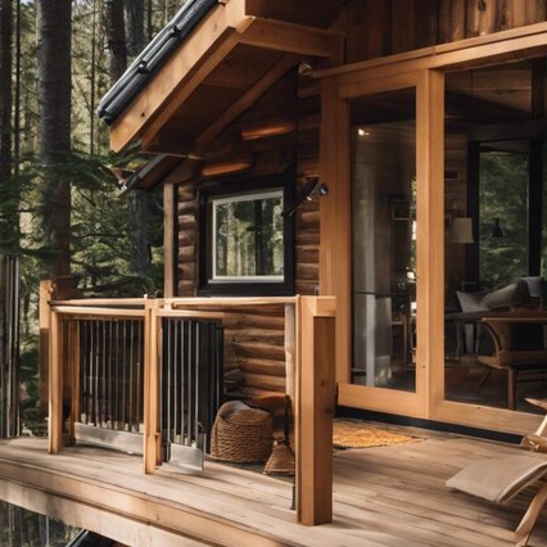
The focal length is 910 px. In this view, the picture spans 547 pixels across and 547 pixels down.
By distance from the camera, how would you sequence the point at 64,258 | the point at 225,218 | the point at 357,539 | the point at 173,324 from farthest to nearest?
the point at 64,258 → the point at 225,218 → the point at 173,324 → the point at 357,539

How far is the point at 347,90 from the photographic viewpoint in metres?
7.13

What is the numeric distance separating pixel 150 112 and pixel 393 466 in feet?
11.3

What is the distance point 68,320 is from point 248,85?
2.67m

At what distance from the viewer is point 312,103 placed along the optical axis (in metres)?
7.55

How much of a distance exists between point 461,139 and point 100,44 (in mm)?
13967

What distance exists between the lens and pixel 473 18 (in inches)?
246

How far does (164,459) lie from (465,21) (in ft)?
11.8

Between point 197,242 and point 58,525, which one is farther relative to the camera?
point 58,525

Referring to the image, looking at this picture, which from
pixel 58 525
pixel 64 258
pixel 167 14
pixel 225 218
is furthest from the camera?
pixel 167 14

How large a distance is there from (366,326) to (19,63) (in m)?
14.6

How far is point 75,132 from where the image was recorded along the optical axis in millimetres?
22509

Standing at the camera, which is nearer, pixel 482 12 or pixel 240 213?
pixel 482 12

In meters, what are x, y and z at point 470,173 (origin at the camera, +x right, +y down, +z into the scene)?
(2.19, -1.11, 10.03)

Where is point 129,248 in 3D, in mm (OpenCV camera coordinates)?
(-2537, -441, 16077)

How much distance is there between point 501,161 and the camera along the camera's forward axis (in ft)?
35.3

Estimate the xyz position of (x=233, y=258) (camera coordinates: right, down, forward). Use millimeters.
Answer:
(-376, -138, 8493)

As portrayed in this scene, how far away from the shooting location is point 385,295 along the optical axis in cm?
694

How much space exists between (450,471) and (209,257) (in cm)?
405

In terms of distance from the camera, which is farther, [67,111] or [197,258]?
[67,111]

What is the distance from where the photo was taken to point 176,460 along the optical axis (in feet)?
17.9

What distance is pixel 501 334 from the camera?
25.0 ft

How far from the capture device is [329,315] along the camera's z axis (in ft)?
13.9
